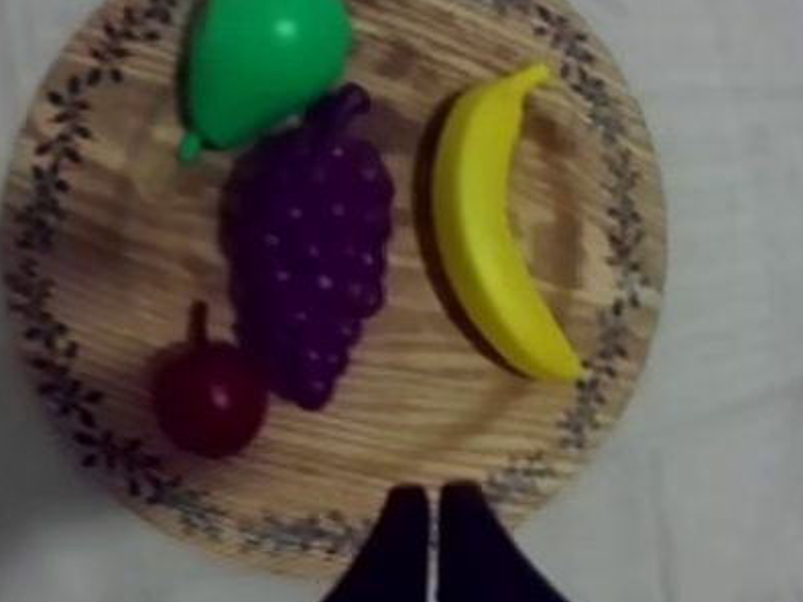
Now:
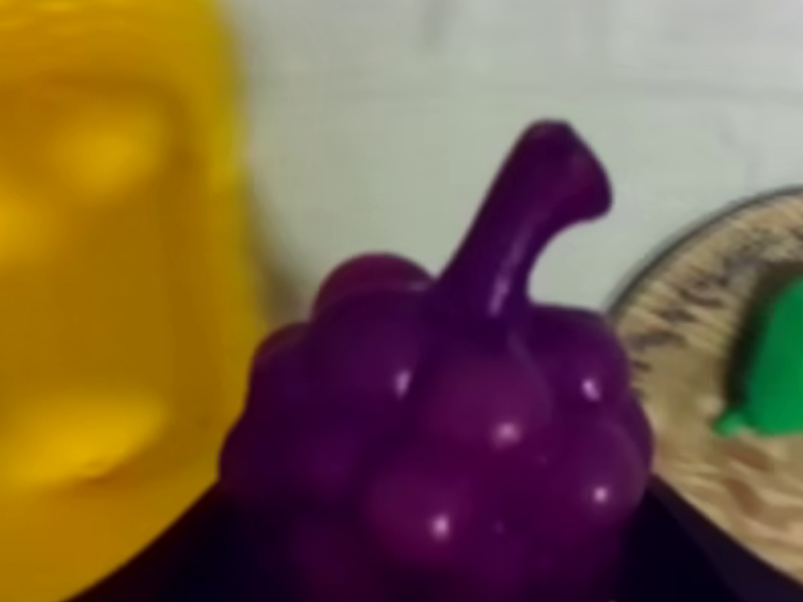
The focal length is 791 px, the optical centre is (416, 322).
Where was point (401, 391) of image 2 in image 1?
moved
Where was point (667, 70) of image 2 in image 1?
out of view
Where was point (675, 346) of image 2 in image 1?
[112, 81]
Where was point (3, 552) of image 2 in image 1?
out of view
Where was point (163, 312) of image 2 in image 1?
out of view
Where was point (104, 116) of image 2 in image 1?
out of view
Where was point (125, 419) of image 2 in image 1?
out of view
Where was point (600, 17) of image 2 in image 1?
out of view
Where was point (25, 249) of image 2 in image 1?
out of view
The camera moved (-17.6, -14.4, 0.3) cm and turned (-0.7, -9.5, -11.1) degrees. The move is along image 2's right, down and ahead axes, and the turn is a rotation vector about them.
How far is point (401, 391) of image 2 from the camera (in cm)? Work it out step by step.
Same point in image 1: it moved, so can't triangulate
Depth by eye: about 9.8 cm
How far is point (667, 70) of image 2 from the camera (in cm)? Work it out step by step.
Same point in image 1: out of view, so can't triangulate
Depth by eye: about 33.8 cm
